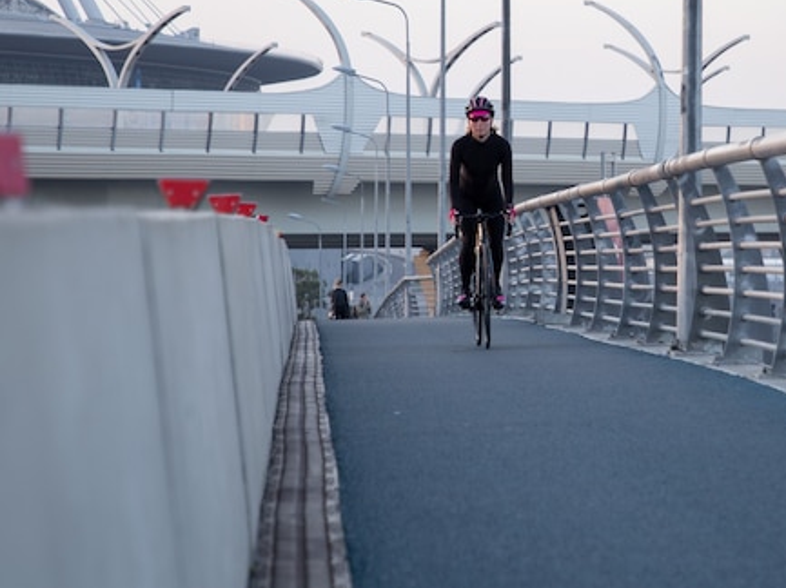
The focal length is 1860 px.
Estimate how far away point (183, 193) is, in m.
4.328
